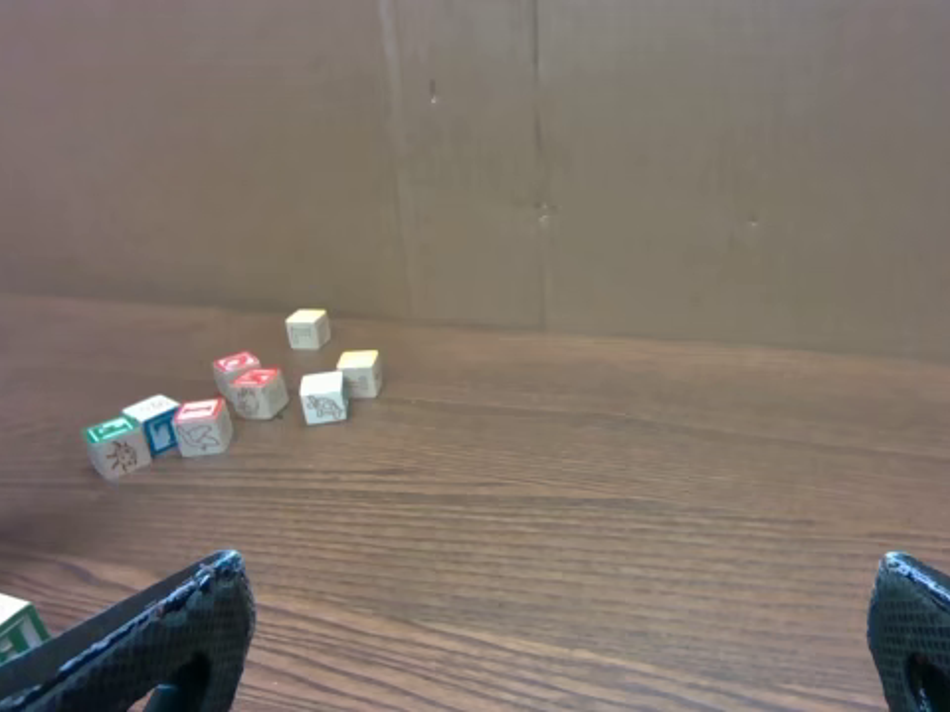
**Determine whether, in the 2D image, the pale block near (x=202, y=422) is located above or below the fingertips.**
above

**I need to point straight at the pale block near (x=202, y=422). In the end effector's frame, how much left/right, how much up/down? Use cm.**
25.3 centimetres left, then 16.2 centimetres down

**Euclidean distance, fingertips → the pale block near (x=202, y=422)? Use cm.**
43.8 centimetres

